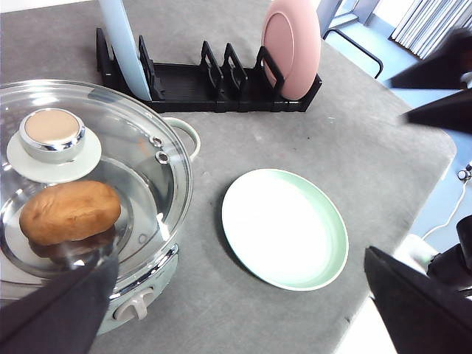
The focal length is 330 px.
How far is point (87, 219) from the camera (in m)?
0.34
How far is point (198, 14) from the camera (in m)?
0.86
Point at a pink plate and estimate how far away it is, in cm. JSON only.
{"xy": [290, 33], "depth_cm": 59.8}
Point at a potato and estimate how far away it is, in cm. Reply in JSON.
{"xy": [72, 210], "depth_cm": 33.7}
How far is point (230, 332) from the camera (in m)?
0.41
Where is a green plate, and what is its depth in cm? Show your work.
Location: (285, 232)
Opposite edges: (235, 180), (334, 279)
Span in pixels = sqrt((334 - 235)**2 + (279 - 180)**2) = 140 px
True span ~ 20.7 cm
Distance = focal length * true span / span in pixels = 330 * 20.7 / 140 = 48.8 cm
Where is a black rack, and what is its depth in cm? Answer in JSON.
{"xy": [207, 86], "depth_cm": 67.4}
